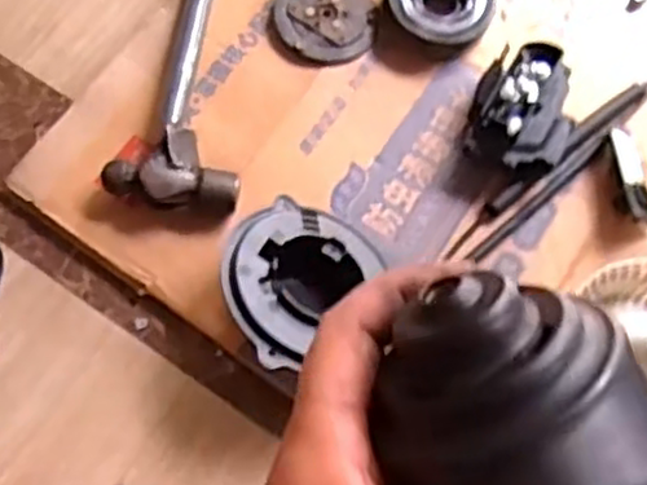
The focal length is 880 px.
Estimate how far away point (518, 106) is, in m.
0.770
